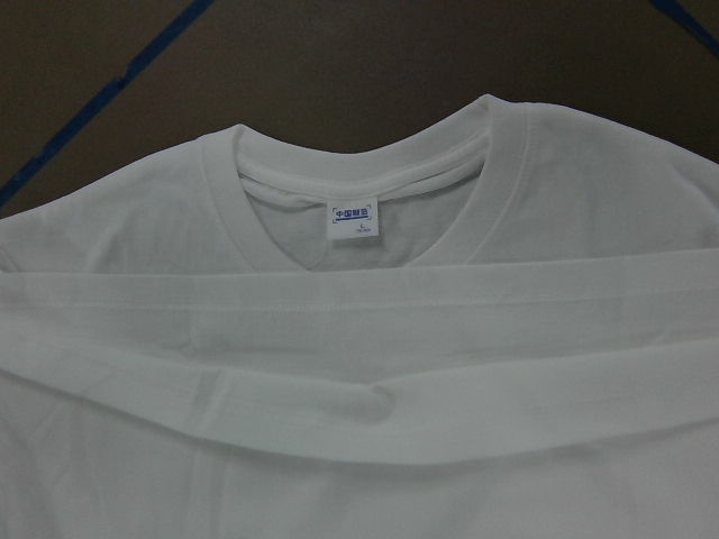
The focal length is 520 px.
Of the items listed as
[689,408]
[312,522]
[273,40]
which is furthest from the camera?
[273,40]

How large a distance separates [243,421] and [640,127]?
280mm

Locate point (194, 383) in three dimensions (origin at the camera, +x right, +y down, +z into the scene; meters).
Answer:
(-0.100, 0.070, 0.314)

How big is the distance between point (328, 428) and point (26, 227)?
23.4cm

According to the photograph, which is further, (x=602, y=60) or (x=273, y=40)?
(x=273, y=40)

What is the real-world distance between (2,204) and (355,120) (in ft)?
0.79

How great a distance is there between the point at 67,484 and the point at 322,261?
213mm

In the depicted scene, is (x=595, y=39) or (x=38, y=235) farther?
(x=38, y=235)

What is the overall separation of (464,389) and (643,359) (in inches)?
3.76

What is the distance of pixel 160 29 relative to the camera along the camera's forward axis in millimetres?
328

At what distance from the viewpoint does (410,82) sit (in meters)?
0.30

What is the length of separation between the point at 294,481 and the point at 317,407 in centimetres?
4.4

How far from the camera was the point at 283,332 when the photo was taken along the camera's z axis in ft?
1.01

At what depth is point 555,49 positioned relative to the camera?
11.54 inches

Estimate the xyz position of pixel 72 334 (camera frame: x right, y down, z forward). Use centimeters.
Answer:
(-18.1, 4.2, 32.6)

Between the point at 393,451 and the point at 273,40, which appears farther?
the point at 273,40

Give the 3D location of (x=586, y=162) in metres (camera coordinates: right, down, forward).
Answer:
(0.125, -0.059, 0.288)

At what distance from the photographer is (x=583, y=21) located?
29.1 cm

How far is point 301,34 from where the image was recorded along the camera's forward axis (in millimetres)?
317

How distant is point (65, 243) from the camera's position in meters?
0.33

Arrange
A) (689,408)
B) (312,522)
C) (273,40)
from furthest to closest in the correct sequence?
(273,40), (312,522), (689,408)

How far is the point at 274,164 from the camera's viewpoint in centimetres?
31.3

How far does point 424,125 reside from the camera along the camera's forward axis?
303 millimetres
